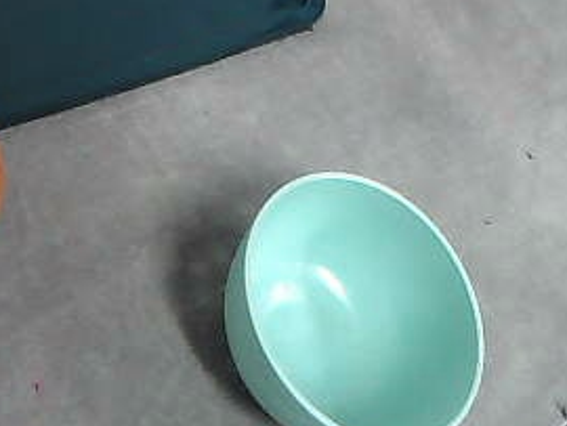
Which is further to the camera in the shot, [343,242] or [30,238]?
[343,242]

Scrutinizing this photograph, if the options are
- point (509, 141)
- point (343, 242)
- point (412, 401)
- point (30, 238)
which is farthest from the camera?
point (509, 141)

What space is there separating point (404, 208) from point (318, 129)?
8.8 centimetres

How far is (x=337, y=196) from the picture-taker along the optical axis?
1.412 ft

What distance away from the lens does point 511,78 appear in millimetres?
620

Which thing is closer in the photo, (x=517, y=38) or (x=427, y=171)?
(x=427, y=171)

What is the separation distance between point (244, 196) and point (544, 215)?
0.209 meters

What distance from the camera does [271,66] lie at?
0.509 meters

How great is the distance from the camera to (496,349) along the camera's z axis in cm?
50.7

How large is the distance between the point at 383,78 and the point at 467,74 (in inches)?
2.93

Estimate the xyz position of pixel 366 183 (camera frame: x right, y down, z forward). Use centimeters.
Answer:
(3.7, -1.3, 43.0)

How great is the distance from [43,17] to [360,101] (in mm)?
185

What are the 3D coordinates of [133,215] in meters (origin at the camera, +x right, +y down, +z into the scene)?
(-0.066, 0.001, 0.423)

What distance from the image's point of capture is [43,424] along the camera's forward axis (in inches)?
14.32

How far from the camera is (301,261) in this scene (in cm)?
44.5

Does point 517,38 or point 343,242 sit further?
point 517,38

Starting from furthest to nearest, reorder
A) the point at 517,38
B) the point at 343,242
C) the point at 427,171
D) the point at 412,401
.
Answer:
the point at 517,38 > the point at 427,171 > the point at 343,242 > the point at 412,401

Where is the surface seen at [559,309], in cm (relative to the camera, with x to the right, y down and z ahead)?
(15.6, 5.4, 54.5)

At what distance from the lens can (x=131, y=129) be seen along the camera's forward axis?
44.2 centimetres

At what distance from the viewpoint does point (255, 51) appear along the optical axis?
0.507 meters

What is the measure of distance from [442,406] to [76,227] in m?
0.170

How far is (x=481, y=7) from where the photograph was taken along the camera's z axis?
0.639 metres

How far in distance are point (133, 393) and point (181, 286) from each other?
0.176ft
